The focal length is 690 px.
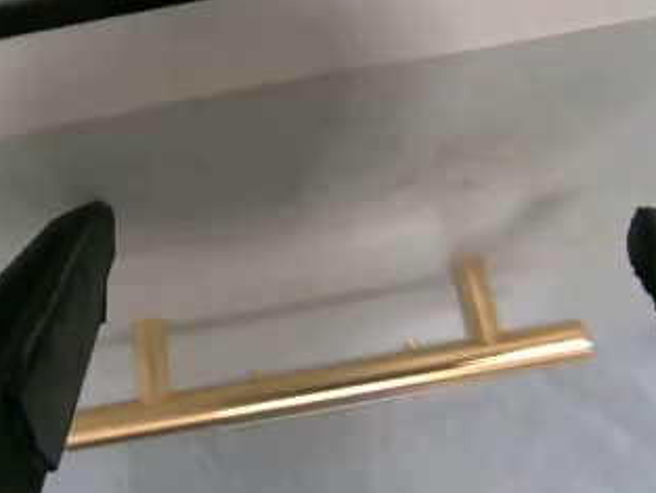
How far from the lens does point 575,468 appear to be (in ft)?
2.040

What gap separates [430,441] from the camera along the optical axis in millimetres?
640

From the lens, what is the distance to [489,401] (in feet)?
2.117

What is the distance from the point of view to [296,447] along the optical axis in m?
0.652

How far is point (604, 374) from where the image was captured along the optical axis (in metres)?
0.641

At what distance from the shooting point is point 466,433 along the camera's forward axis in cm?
63.9

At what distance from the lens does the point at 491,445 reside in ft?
2.081

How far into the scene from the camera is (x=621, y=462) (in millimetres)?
619
